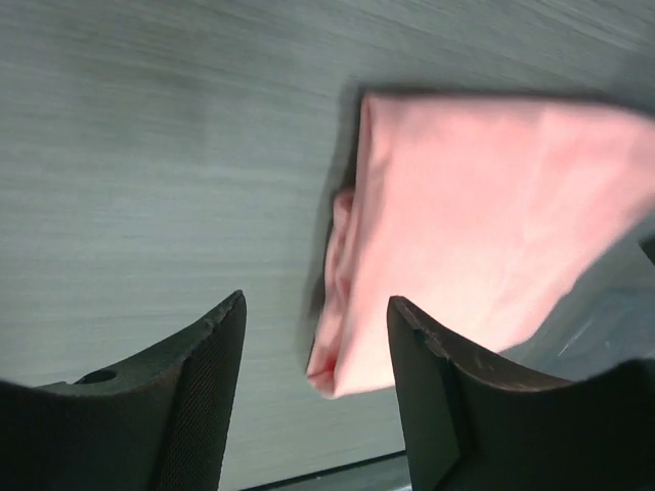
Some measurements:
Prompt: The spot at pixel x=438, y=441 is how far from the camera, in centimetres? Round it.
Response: It's about 8 centimetres away.

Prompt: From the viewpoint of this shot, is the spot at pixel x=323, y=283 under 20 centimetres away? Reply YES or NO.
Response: NO

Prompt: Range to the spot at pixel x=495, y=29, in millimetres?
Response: Depth: 203 millimetres.

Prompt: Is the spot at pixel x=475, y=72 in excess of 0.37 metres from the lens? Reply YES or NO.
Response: NO

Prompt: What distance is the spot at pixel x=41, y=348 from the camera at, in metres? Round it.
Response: 0.23 metres from the camera.

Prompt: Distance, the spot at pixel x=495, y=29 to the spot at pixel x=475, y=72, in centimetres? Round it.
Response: Roughly 2 centimetres in a straight line.

